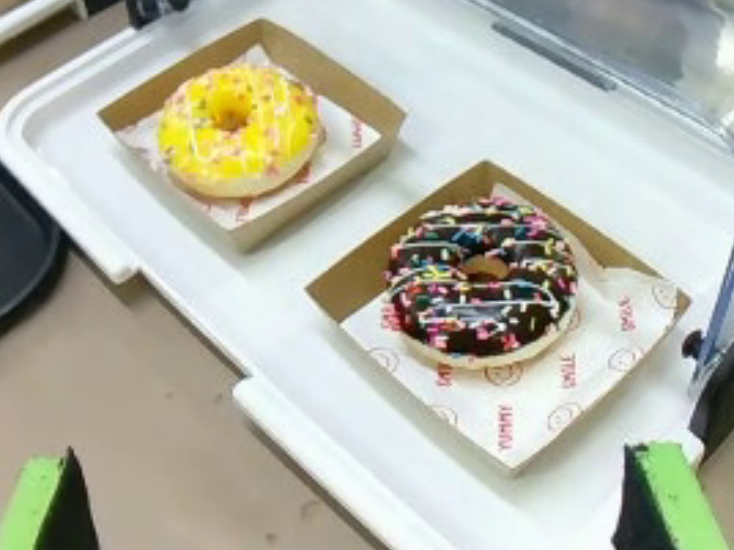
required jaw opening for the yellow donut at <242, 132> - 9.5 centimeters
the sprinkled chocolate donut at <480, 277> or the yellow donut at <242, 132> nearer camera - The sprinkled chocolate donut
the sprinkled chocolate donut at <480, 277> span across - 9.0 centimeters
